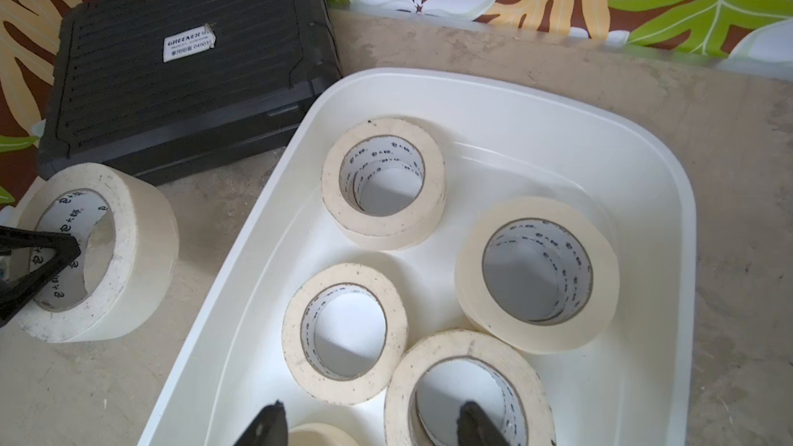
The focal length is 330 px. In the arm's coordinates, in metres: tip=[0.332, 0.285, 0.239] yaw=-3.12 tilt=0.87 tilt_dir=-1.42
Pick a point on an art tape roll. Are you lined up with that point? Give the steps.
Art tape roll: pixel (68, 314)
Spot straight below the gripper: (400, 398)
Error right in the picture ~ -0.212 m
Error up in the picture ~ 0.047 m
Picture right, in the arm's axes = (cos(yaw), sin(yaw)) = (cos(-3.12), sin(-3.12)) = (-1.000, -0.022)
Picture up, in the arm's axes = (-sin(yaw), cos(yaw)) = (0.022, -1.000)
Move = error right * picture right + error up * picture up = -0.212 * (-1.000, -0.022) + 0.047 * (0.022, -1.000) = (0.213, -0.042) m
Target = tip + move = (0.332, 0.285) + (0.213, -0.042) = (0.545, 0.243) m
Distance to move = sqrt(0.213**2 + (-0.042)**2) = 0.217 m
Lined up (within 0.02 m)? 0.217 >= 0.02, so no
